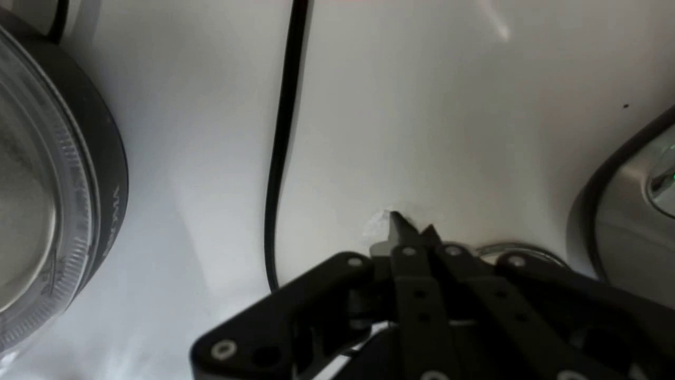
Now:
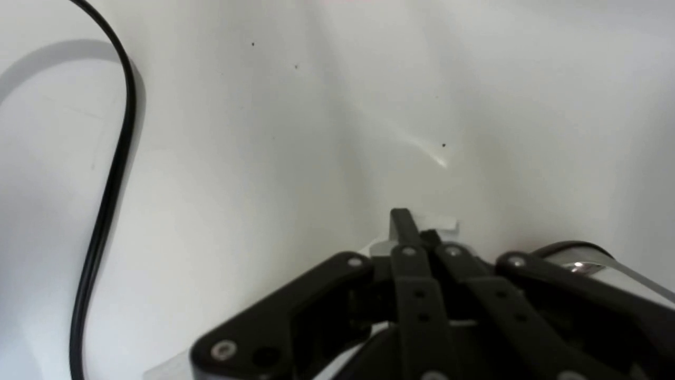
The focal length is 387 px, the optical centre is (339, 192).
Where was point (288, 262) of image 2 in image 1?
[458, 86]
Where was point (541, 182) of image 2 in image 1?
out of view
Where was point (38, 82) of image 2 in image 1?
out of view
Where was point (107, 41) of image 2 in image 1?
out of view
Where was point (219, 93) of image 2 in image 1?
out of view
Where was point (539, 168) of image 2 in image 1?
out of view
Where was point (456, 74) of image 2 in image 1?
out of view
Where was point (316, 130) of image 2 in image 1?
out of view
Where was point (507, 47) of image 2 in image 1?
out of view
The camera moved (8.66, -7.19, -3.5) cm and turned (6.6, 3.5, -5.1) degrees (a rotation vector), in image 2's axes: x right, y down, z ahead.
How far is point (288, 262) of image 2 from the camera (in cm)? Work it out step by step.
In image 1: (458, 86)
Lens distortion: small
Corrected for the turn = (458, 86) rotated by (-6.6, -3.5, 5.1) degrees = (437, 143)
Shift in x = 437 - 288 = 149 px
Pixels from centre = 437 - 339 = 98 px
Depth = (focal length * move right - pixels from centre * move ahead) / shift = (387 * 8.66 - 98 * (-3.5)) / 149 = (3351.42 - (-343)) / 149 = 3694.42 / 149 = 24.8 cm
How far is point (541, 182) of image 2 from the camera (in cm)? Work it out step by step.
In image 1: out of view, so can't triangulate
Depth ~ 26.1 cm
